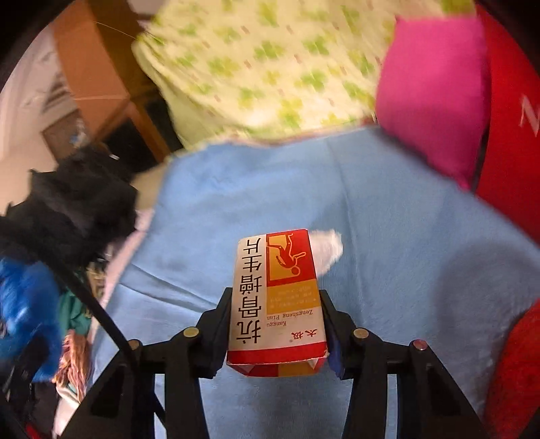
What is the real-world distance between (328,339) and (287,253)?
50 millimetres

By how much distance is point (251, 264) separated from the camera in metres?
0.113

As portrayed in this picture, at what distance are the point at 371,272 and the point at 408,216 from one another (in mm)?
103

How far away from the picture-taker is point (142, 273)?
1.245ft

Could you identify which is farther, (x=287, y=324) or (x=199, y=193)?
(x=199, y=193)

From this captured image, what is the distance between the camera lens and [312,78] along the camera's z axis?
1.898 ft

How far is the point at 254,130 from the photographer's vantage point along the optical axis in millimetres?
652

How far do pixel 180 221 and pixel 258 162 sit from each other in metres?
0.251

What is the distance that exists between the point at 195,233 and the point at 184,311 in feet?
0.565

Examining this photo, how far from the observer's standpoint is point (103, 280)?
43.9 centimetres

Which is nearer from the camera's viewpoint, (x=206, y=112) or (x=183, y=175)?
(x=183, y=175)

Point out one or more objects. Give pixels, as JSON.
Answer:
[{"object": "red basket", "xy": [519, 370]}]

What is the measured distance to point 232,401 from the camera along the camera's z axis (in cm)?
16.4

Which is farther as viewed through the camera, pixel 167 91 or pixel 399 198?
pixel 167 91

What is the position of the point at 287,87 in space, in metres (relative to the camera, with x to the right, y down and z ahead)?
(0.050, -0.555, 0.618)

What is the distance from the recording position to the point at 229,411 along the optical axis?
15.6 cm

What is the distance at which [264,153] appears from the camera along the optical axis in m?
0.549

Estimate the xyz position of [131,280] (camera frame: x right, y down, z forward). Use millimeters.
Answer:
(-318, 94, 379)
